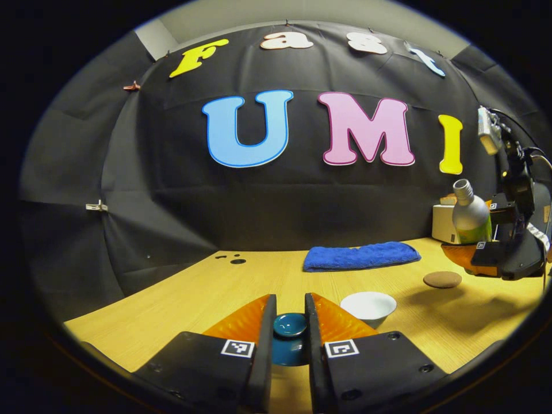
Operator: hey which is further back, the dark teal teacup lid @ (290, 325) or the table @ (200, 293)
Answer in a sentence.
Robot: From the camera's viewpoint, the farther of the dark teal teacup lid @ (290, 325) and the table @ (200, 293) is the table.
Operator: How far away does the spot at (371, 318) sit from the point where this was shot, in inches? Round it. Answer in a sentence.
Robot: From the viewpoint of this photo, the spot at (371, 318) is 7in away.
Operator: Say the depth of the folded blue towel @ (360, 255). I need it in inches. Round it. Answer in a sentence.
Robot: The distance between the lens and the folded blue towel @ (360, 255) is 20in.
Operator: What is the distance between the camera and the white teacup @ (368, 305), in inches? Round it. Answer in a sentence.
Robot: The white teacup @ (368, 305) lies at roughly 9in from the camera.
